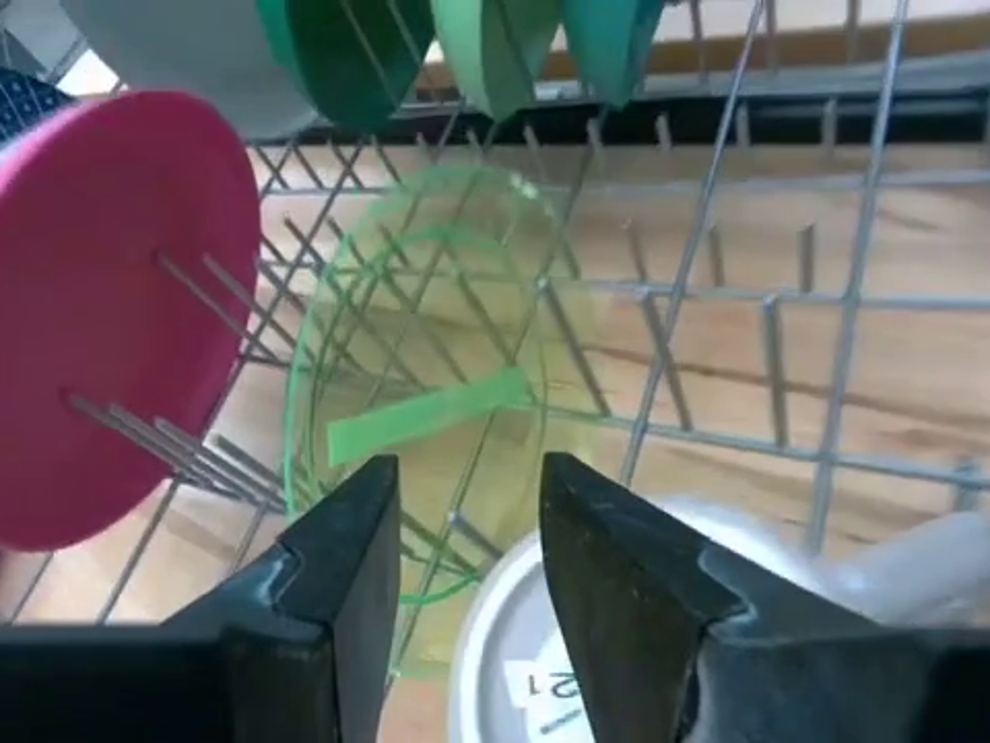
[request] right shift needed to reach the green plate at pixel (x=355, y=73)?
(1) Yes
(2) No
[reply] (2)
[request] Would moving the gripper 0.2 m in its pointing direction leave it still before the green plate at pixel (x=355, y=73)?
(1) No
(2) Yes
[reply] (2)
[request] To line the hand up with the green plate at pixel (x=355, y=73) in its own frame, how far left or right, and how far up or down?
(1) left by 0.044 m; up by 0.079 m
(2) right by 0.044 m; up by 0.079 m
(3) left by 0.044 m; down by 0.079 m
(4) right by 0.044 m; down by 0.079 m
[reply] (1)
